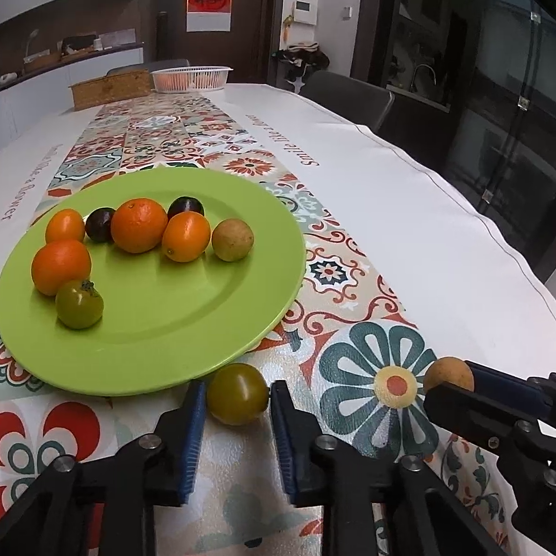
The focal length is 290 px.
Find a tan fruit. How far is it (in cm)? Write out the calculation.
Pixel: (232, 239)
Opposite edges: (232, 218), (232, 262)
Size in the image = 262 − 218 = 44 px
Actual size ≈ 2.8 cm
Depth = focal length × actual size ÷ size in the image = 290 × 2.8 ÷ 44 = 18.5 cm
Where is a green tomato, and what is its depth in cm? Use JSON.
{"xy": [79, 305], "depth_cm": 13.9}
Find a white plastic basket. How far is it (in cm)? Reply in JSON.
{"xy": [192, 77], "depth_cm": 64.9}
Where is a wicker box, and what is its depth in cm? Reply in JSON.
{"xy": [110, 89], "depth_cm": 62.7}
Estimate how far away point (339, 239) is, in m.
0.221
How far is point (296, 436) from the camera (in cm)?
8.7
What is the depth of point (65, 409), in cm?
12.7
